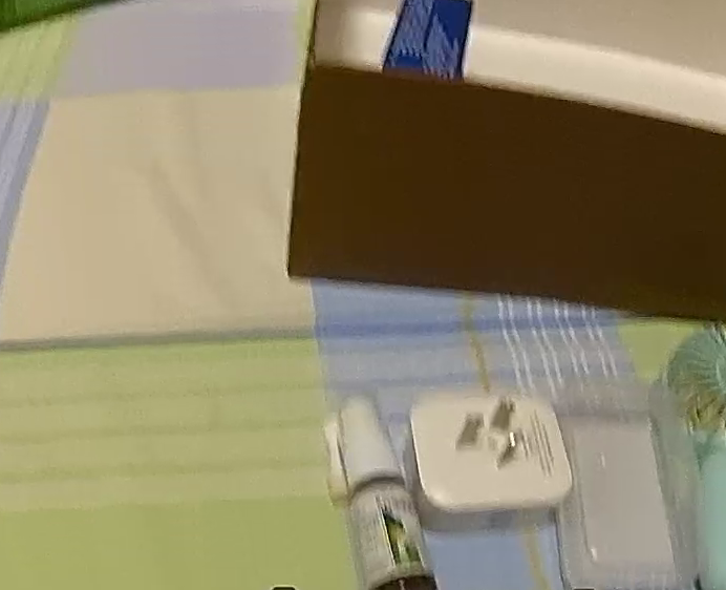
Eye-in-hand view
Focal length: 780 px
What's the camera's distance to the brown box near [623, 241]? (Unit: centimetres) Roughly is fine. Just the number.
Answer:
33
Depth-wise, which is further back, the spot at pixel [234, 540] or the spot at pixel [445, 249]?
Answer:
spot at pixel [445, 249]
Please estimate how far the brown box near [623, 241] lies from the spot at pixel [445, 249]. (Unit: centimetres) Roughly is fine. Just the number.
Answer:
8
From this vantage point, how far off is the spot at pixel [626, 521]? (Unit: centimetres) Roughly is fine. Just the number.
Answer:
30
